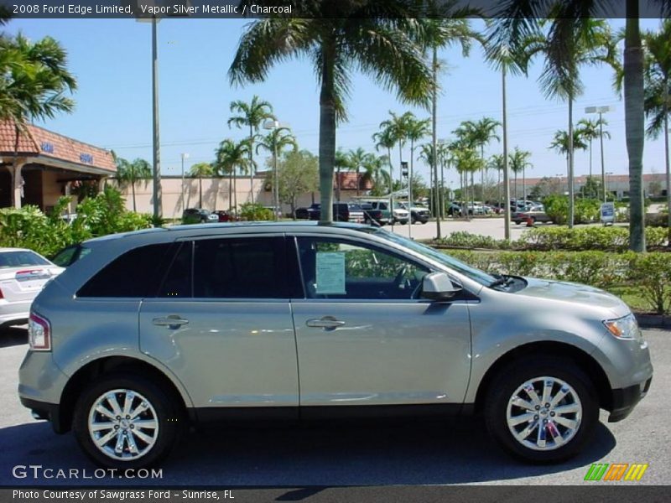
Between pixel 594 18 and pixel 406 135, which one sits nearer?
pixel 594 18

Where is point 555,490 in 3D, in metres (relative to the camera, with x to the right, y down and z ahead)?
(1.44, 1.56, 4.48)

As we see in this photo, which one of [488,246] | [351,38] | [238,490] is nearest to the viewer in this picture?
[238,490]

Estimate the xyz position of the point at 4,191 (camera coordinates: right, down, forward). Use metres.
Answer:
(-17.66, -3.20, 36.62)

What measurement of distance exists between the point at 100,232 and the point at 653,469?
54.4ft

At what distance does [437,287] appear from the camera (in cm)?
476

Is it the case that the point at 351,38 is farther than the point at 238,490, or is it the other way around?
the point at 351,38

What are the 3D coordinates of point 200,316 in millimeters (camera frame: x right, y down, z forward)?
(-966, 463, 4891)

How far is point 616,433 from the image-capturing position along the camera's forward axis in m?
5.52

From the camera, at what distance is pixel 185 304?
16.2 feet

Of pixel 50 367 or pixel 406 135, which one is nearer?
pixel 50 367

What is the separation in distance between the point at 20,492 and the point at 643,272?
892cm

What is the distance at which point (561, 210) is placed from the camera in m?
43.9

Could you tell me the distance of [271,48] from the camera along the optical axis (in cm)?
1409

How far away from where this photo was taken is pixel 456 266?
537cm

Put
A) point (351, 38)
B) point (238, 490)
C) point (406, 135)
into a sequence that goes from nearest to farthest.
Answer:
1. point (238, 490)
2. point (351, 38)
3. point (406, 135)

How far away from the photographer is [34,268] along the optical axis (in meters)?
10.9

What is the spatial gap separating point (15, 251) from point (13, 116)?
30.6ft

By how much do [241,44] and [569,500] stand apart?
12.2 meters

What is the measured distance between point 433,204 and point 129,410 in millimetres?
64735

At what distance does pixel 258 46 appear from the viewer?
14.1 m

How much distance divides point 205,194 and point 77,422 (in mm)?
70921

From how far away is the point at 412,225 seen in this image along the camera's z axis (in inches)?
1906
